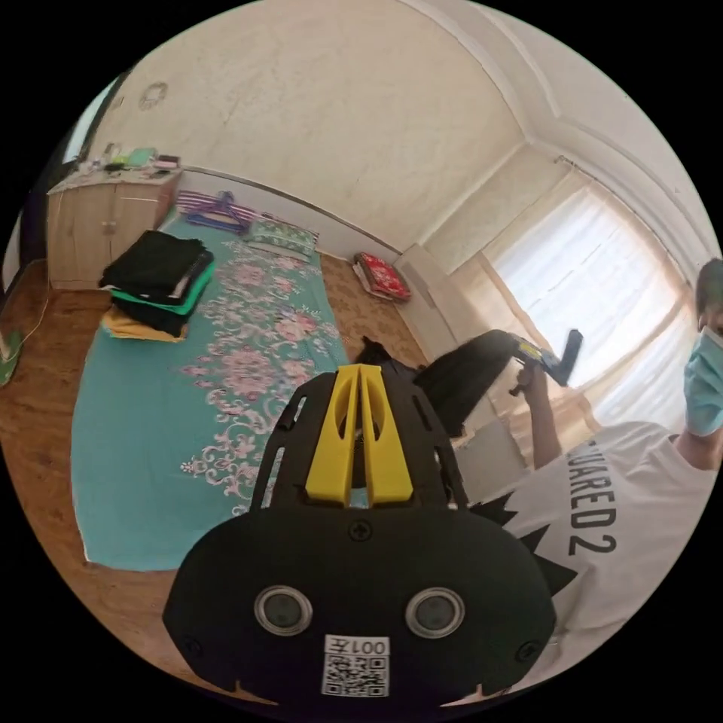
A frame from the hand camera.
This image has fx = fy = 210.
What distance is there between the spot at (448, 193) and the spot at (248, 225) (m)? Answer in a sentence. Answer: The distance separating the spot at (448, 193) and the spot at (248, 225) is roughly 1.95 meters.
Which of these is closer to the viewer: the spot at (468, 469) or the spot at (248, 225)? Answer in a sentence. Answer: Between the spot at (468, 469) and the spot at (248, 225), the one closer to the camera is the spot at (248, 225).
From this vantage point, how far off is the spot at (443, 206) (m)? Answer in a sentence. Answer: The spot at (443, 206) lies at roughly 1.82 meters from the camera.
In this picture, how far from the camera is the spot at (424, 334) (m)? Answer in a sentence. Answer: Looking through the camera, the spot at (424, 334) is about 2.03 meters away.
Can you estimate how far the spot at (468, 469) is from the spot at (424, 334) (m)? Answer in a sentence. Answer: The distance separating the spot at (424, 334) and the spot at (468, 469) is roughly 1.38 meters.
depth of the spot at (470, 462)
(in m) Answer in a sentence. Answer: Measured from the camera, the spot at (470, 462) is 1.70 meters away.
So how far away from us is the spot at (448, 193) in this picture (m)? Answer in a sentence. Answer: From the viewpoint of this photo, the spot at (448, 193) is 1.68 meters away.
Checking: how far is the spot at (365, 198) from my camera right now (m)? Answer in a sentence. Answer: The distance between the camera and the spot at (365, 198) comes out to 1.54 meters.
